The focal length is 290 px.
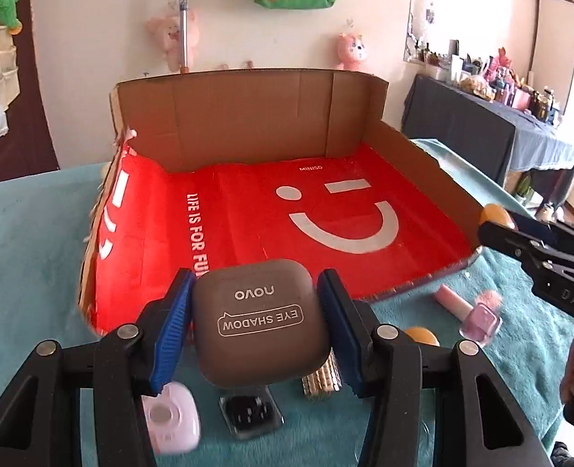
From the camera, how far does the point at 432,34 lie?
1.11 meters

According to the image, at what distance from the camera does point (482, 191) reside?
16.65 inches

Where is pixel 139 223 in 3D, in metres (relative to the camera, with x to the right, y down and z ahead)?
(-0.144, -0.008, 0.258)

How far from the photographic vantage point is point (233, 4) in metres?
0.85

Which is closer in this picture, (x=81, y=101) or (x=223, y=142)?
(x=223, y=142)

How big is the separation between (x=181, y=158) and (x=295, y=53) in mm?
983

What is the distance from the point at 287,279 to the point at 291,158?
13.04 inches

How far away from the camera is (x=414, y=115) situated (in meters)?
1.32

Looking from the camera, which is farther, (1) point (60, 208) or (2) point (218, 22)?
(2) point (218, 22)

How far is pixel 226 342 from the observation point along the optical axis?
90 mm

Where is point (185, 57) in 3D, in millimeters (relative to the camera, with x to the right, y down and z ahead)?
(-358, -635, 861)

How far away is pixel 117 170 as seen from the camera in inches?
10.12

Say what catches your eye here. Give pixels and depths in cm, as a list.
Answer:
- brown eye shadow case [260, 324]: 9.6 cm

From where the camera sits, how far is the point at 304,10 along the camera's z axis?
933 millimetres

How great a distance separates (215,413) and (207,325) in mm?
117

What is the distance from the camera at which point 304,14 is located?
94.6cm

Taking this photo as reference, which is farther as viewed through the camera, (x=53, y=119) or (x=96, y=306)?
(x=53, y=119)

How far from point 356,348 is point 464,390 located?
0.113 ft
